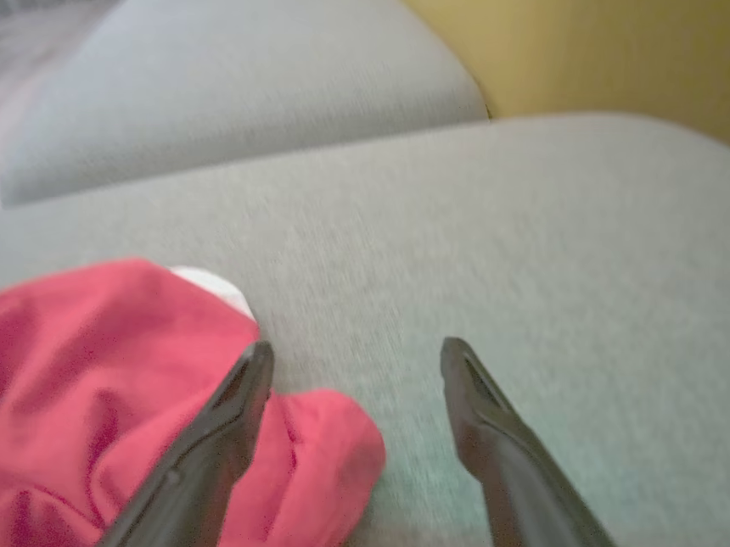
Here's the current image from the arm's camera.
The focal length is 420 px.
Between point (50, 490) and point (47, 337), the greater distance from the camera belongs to point (47, 337).
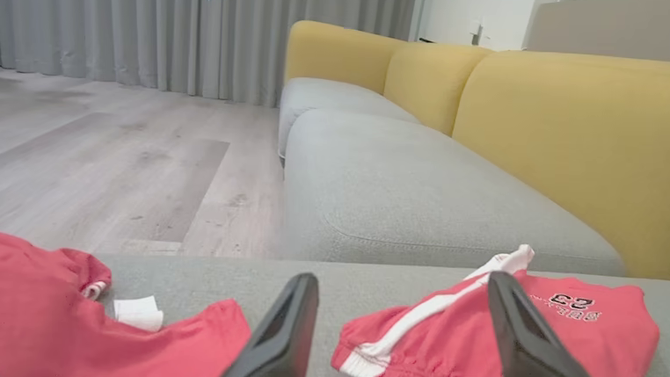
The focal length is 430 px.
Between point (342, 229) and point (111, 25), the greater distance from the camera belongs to point (111, 25).
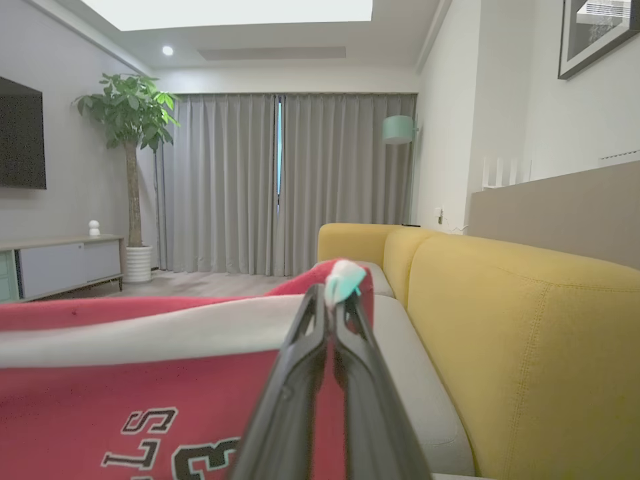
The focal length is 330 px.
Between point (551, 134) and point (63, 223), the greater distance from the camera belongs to point (63, 223).
